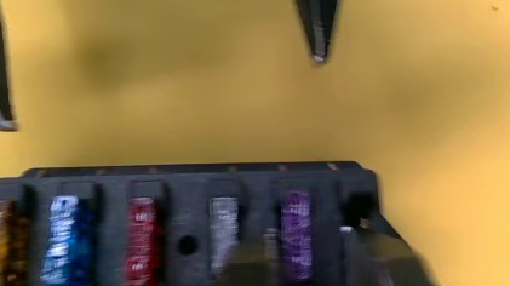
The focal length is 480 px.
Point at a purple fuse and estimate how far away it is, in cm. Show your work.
Position in the image: (297, 211)
Edges: (294, 192), (297, 284)
Apparent size = √((297 - 294)² + (284 - 192)²) = 92 px
True size ≈ 2.0 cm
Distance = focal length · true size / apparent size = 480 · 2.0 / 92 = 10.4 cm
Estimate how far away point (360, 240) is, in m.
0.095
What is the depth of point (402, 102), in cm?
14.0
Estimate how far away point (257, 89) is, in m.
0.140
